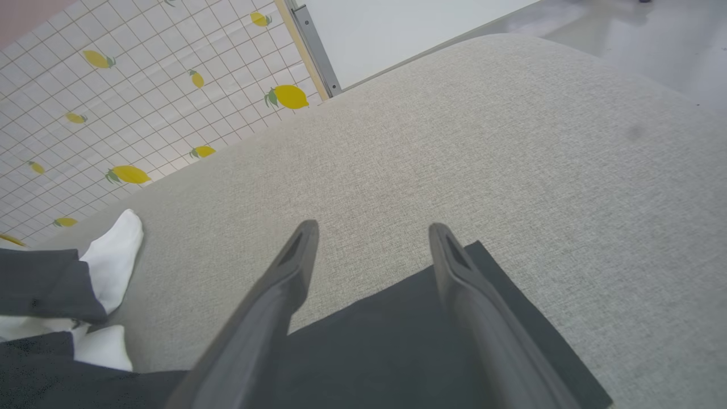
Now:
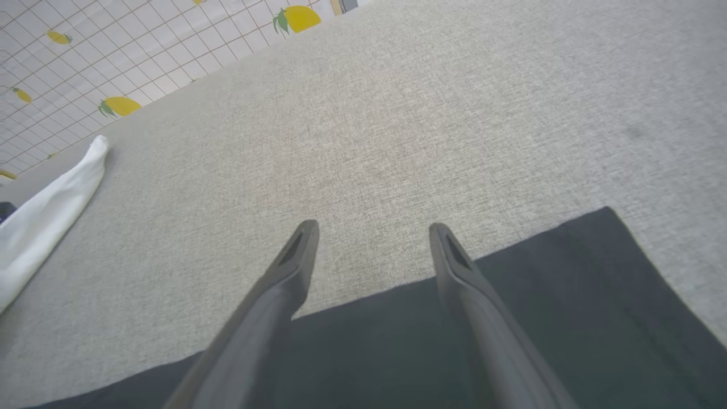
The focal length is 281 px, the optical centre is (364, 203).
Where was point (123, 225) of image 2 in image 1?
[151, 278]
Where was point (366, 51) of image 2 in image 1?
[331, 140]
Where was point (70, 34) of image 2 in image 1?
[86, 115]
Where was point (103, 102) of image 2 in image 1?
[110, 171]
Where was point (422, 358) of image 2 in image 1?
[357, 347]
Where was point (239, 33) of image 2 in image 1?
[235, 108]
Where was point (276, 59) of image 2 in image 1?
[266, 145]
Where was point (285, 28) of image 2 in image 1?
[275, 103]
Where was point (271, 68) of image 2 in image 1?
[262, 152]
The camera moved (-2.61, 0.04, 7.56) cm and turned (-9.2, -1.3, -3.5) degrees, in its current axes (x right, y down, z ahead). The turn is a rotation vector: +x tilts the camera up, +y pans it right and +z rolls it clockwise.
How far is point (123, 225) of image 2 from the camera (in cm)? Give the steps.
Same point in image 1: (151, 278)
Lens distortion: small
Without the rotation = (151, 278) rotated by (9.2, 1.3, 3.5) degrees = (163, 218)
Disparity in x = 163 - 123 = 40 px
Pixels from centre = 163 - 364 = -201 px
Depth = (focal length * move right - pixels from centre * move ahead) / disparity = (281 * (-2.61) - (-201) * 7.56) / 40 = (-733.41 - (-1519.56)) / 40 = 786.15 / 40 = 19.7 cm
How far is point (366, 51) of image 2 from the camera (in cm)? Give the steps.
Same point in image 1: (331, 140)
Lens distortion: small
Without the rotation = (331, 140) rotated by (9.2, 1.3, 3.5) degrees = (341, 89)
Disparity in y = 89 - 51 = 38 px
Pixels from centre = 89 - 203 = -114 px
Depth = (focal length * move down - pixels from centre * move ahead) / disparity = (281 * 0.04 - (-114) * 7.56) / 38 = (11.24 - (-861.84)) / 38 = 873.08 / 38 = 23.0 cm
